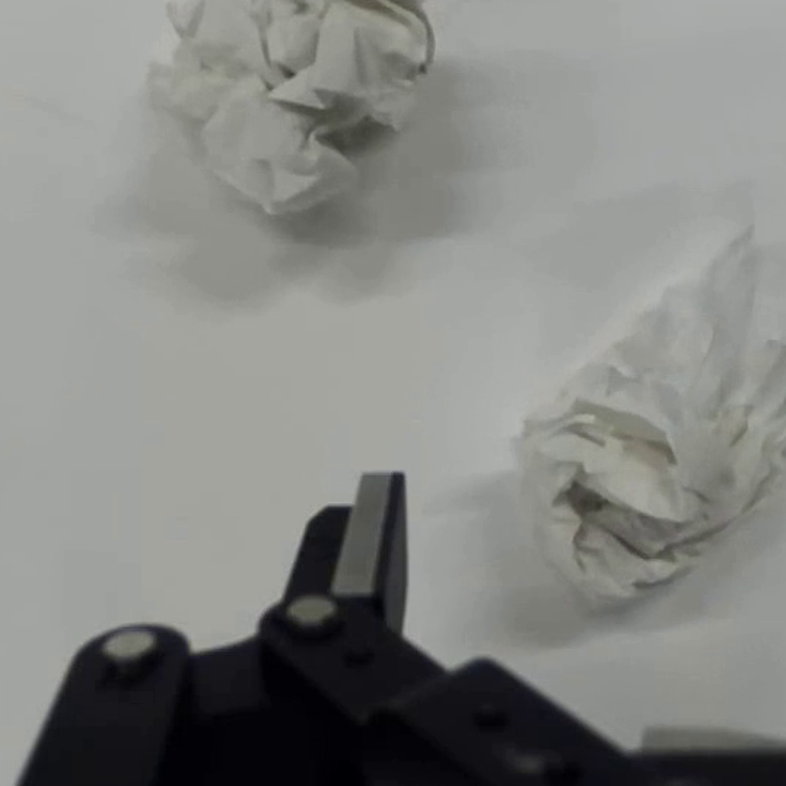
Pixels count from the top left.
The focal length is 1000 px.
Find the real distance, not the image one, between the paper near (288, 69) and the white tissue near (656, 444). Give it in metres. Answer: That's roughly 0.090 metres.
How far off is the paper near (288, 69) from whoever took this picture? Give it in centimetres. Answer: 16.6 centimetres.
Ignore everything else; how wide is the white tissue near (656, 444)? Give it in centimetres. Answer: I'd put it at 4.3 centimetres.
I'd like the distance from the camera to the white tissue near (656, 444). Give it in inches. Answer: Depth: 7.0 inches.
